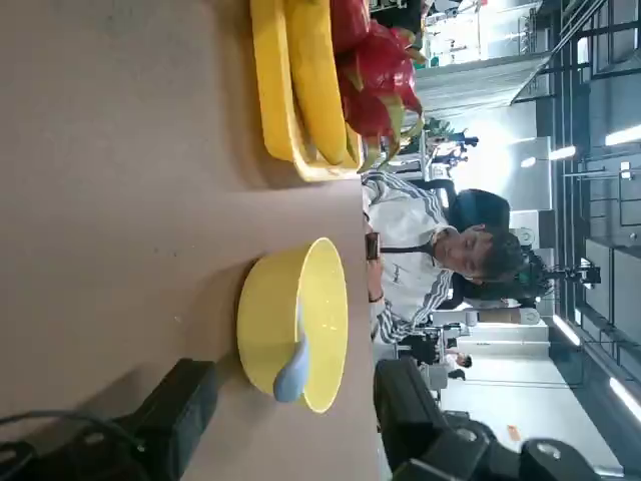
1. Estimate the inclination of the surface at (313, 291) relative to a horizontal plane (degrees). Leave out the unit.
57
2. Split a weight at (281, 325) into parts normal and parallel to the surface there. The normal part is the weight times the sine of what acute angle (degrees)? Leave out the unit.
16
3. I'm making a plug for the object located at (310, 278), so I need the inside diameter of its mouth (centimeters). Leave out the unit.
11
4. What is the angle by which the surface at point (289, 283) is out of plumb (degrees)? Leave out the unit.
16
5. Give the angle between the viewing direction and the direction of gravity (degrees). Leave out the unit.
72
